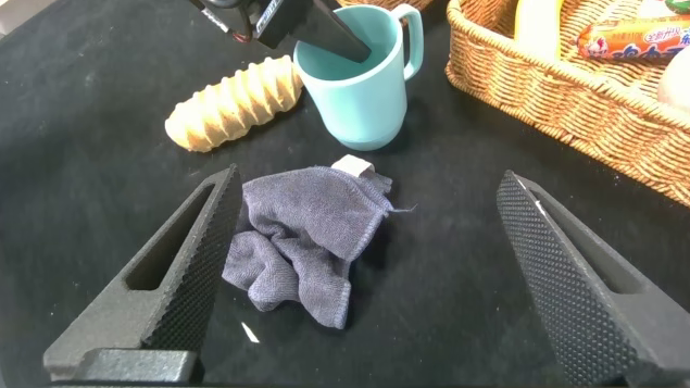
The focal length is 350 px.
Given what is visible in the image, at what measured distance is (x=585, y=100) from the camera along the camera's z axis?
0.769 feet

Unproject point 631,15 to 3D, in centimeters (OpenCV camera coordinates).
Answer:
(25.0, -15.6, 30.9)

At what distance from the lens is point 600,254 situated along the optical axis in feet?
0.273

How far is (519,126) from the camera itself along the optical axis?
0.291 m

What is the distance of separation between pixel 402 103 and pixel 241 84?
0.533ft

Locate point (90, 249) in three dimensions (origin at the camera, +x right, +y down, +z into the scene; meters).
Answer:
(-0.251, 0.055, 0.343)

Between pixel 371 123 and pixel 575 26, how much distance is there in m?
0.213

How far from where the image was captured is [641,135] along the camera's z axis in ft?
0.731

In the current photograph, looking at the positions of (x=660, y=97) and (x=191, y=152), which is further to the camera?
(x=191, y=152)

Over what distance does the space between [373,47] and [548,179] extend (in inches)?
6.63

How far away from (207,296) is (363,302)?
0.178 metres

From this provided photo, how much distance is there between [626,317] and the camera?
0.068 metres

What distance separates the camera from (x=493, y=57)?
265 millimetres

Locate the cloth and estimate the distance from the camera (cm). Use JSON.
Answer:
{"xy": [302, 243], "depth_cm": 25.7}

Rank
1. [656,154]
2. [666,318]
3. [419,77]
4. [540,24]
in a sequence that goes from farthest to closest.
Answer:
1. [419,77]
2. [540,24]
3. [656,154]
4. [666,318]

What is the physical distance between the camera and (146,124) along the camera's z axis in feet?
1.334

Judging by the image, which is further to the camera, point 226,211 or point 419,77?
point 419,77

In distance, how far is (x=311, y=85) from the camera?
250 mm
